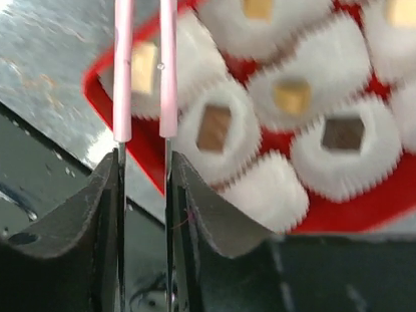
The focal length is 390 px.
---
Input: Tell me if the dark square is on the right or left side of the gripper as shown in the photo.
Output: right
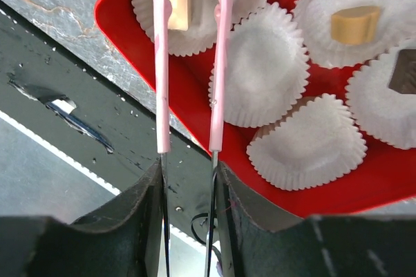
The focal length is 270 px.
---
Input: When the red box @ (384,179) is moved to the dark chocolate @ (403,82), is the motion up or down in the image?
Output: up
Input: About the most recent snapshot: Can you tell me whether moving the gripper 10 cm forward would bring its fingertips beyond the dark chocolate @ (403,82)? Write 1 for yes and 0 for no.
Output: 1
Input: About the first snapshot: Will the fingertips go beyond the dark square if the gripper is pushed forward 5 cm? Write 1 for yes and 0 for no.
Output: 0
